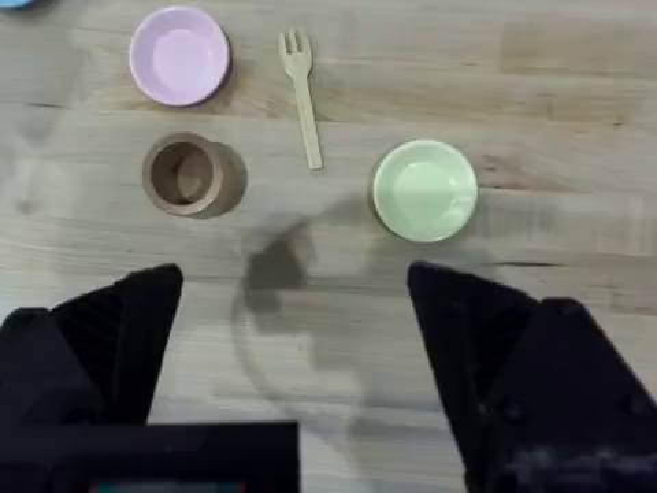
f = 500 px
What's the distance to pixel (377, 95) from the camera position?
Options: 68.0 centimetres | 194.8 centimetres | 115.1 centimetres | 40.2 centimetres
40.2 centimetres
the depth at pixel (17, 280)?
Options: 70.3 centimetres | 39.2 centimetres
39.2 centimetres
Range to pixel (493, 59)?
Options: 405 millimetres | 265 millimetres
405 millimetres
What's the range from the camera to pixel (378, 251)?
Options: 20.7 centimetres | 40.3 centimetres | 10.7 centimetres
40.3 centimetres
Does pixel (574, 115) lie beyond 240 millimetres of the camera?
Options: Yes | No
Yes
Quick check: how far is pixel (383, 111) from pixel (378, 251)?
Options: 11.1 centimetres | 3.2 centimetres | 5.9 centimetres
11.1 centimetres
